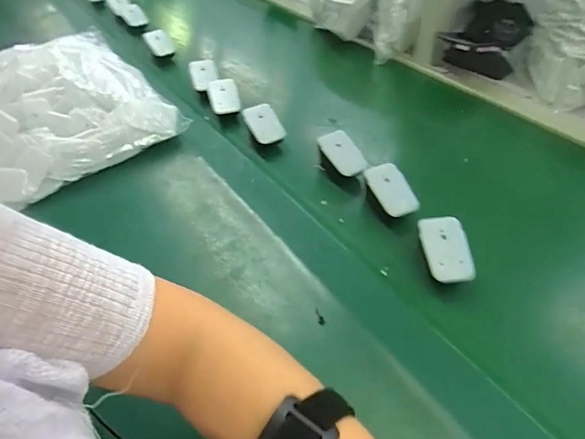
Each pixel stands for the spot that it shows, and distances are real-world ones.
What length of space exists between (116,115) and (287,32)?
456mm

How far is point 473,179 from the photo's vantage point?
0.735 m

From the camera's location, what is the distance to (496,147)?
0.657m

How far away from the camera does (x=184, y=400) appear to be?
10.09 inches

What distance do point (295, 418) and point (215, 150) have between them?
451 mm

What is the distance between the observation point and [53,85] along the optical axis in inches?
22.51

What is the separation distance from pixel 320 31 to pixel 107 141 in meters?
0.494

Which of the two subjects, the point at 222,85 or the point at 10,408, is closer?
the point at 10,408

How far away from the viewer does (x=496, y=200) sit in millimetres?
733

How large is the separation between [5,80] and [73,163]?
15.5cm

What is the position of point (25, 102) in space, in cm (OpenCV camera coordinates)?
(-35.0, -15.3, 53.4)

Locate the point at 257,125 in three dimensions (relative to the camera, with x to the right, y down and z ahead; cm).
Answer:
(-5.1, -13.6, 59.2)

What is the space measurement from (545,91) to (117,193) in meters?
0.643

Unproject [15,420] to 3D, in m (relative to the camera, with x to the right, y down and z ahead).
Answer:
(-0.120, 0.087, 0.178)

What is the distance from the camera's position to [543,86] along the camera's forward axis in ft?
1.993

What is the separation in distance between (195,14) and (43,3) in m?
0.367

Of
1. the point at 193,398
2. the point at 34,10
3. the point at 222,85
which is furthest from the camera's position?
the point at 34,10

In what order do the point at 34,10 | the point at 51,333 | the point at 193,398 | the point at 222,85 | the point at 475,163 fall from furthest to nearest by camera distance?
the point at 34,10, the point at 475,163, the point at 222,85, the point at 193,398, the point at 51,333

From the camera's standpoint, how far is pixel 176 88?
0.681m

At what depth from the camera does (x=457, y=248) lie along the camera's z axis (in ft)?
1.369

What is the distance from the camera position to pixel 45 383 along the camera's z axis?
20.3 centimetres

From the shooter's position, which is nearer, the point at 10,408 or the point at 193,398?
the point at 10,408

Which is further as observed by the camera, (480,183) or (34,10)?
(34,10)
